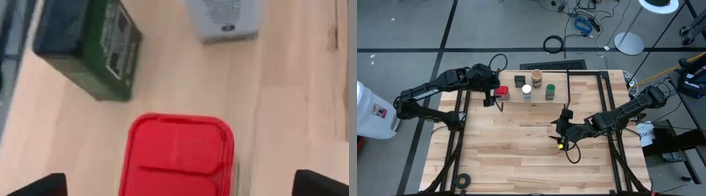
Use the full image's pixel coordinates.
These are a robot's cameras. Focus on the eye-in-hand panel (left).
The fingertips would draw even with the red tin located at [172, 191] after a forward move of 2.7cm.
